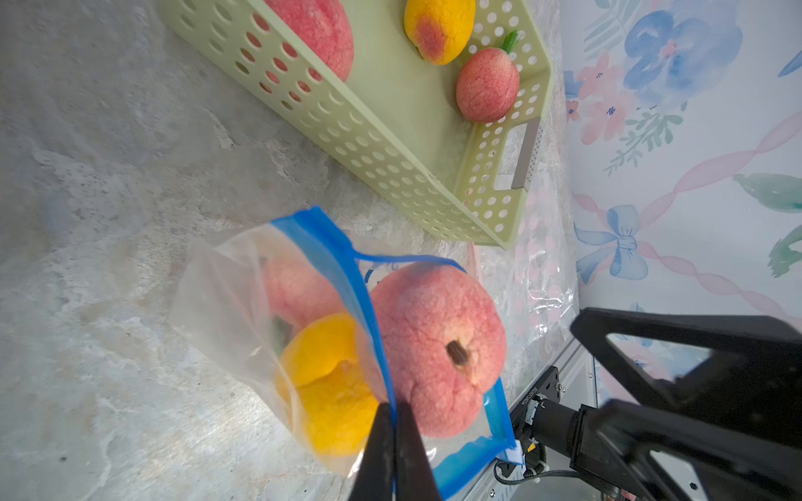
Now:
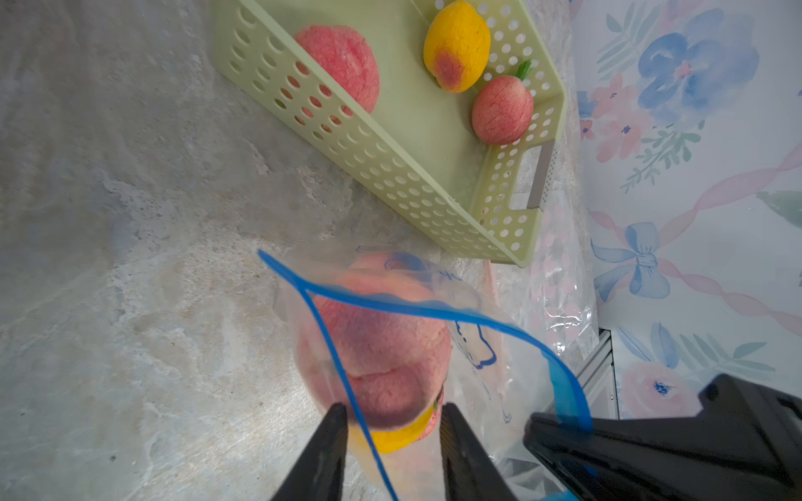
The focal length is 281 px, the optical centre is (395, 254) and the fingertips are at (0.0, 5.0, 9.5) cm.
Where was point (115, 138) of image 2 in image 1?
[44, 102]
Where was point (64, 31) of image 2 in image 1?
out of view
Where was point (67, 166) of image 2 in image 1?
out of view
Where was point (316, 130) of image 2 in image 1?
[284, 99]
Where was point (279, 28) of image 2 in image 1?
out of view
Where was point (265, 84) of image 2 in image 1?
[223, 44]
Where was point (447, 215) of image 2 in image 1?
[428, 194]
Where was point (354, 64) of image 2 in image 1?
[323, 23]
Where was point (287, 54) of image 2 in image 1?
[243, 4]
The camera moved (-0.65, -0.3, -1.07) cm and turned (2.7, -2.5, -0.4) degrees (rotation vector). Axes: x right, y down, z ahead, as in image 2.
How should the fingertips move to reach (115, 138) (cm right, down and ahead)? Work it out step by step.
Same point in image 1: (44, 102)
Lens distortion: small
Without the rotation = (44, 102) rotated by (-2.7, 2.5, 0.4) degrees = (82, 124)
Shift in x = 82 - 115 = -33 px
Pixels from centre = 82 - 395 = -313 px
Depth = (focal length · move right - pixels from centre · move ahead) / shift = (281 · (-0.65) - (-313) · (-1.07)) / (-33) = (-182.65 - 334.91) / (-33) = -517.56 / (-33) = 15.7 cm
Right of the camera ≈ -15.6 cm
Down from the camera ≈ -6.1 cm
From the fingertips = (right, down, depth) - fingertips = (-15.6, -6.1, 15.7) - (0.0, 5.0, 9.5) = (-15.6, -11.1, 6.2) cm
Between the fingers? no
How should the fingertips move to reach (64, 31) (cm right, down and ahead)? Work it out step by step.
Same point in image 1: out of view, so can't triangulate
Estimated depth ≈ 14.5 cm
Right of the camera ≈ -17.1 cm
Down from the camera ≈ -10.9 cm
From the fingertips = (right, down, depth) - fingertips = (-17.1, -10.9, 14.5) - (0.0, 5.0, 9.5) = (-17.1, -15.9, 5.0) cm
Between the fingers? no
